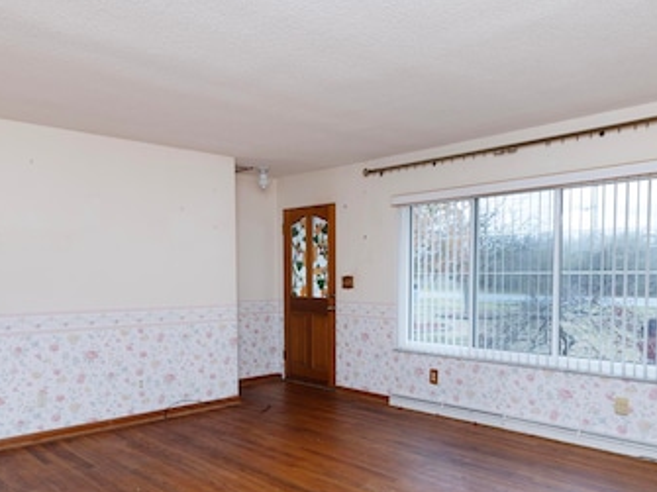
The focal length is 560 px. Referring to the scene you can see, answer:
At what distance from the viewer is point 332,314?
6.26 m

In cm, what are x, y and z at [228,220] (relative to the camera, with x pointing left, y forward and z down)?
(100, 572, -23)

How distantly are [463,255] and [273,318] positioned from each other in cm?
278

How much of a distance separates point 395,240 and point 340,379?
170 cm

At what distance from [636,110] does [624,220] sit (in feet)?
2.51

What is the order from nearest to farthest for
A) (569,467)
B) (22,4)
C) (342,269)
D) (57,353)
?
1. (22,4)
2. (569,467)
3. (57,353)
4. (342,269)

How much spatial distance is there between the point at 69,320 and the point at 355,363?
2.85 meters

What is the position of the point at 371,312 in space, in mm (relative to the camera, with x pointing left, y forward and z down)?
(-453, 5810, 717)

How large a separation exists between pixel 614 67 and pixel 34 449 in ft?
15.4

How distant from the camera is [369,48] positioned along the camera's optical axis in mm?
2995

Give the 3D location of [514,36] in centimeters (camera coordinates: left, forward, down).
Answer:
(-91, 287, -101)

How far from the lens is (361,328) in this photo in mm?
5897

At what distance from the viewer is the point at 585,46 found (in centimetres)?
298

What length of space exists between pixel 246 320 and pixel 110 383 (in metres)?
2.15

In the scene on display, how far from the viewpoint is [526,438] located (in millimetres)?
4338

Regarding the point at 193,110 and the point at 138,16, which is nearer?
the point at 138,16

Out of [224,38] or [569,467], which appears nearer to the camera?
[224,38]

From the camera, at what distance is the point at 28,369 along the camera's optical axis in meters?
4.34

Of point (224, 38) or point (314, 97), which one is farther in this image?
point (314, 97)

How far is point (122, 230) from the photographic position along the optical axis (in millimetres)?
4976

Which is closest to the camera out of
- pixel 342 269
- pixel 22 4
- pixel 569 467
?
pixel 22 4

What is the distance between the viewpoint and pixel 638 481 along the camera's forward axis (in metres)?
3.42

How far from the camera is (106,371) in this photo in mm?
4766
